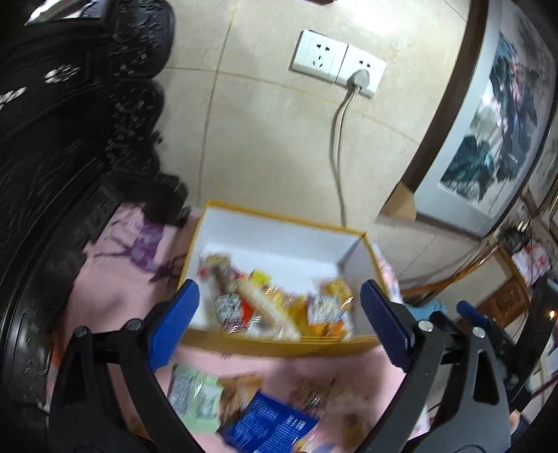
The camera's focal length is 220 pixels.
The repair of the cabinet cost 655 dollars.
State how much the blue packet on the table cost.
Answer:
Can't tell its price from the photo.
Find the distance between the pale green pack at pixel [195, 393] and the yellow box at pixel [279, 343].
Answer:
The vector from the pale green pack at pixel [195, 393] to the yellow box at pixel [279, 343] has a length of 15 cm.
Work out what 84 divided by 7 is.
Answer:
12
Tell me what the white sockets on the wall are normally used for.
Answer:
They are used to plug in electrical devices and supply them with power.
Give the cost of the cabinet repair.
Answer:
655 dollars
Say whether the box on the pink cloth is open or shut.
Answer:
The box is open at the top.
